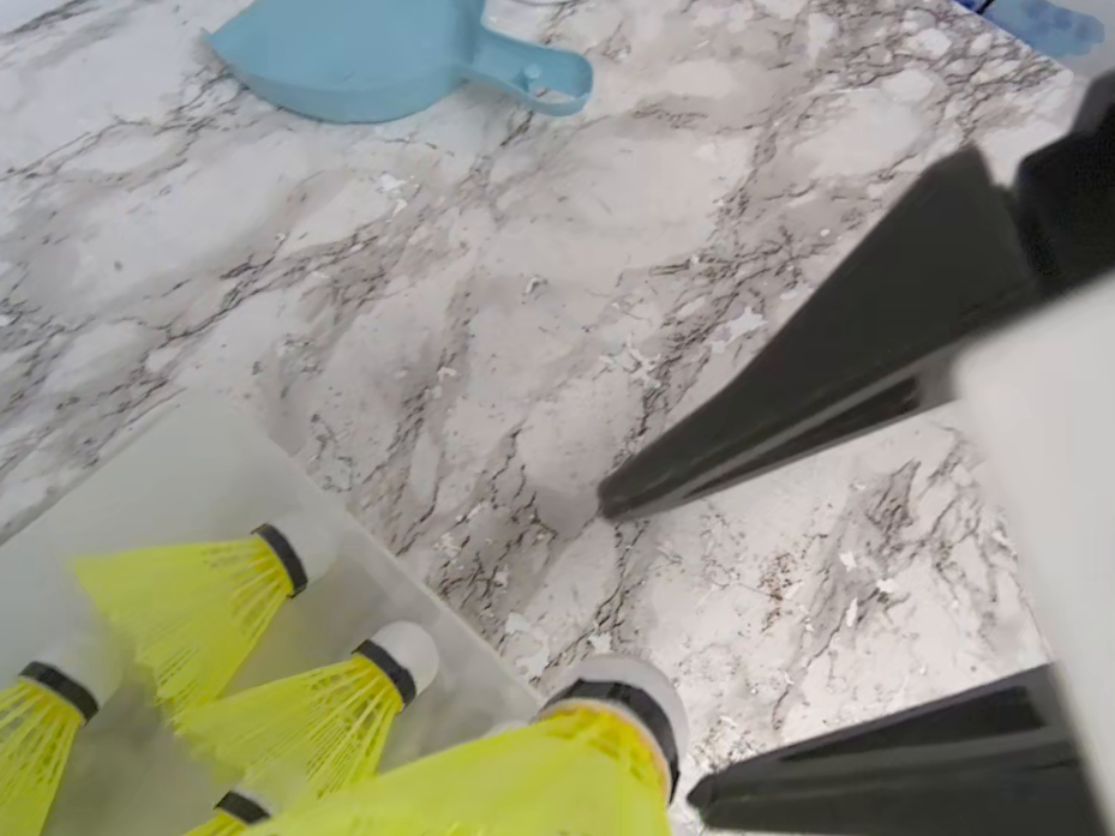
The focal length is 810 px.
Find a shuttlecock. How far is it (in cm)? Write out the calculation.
Location: (191, 602)
Opposite edges: (127, 641), (314, 521)
Apparent size = √((314 - 127)² + (641 - 521)²) = 222 px
Physical size ≈ 7.8 cm
Distance from the camera = focal length × physical size / apparent size = 810 × 7.8 / 222 = 28.5 cm
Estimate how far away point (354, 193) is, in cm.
39.7
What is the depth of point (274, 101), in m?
0.409
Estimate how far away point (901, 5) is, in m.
0.505
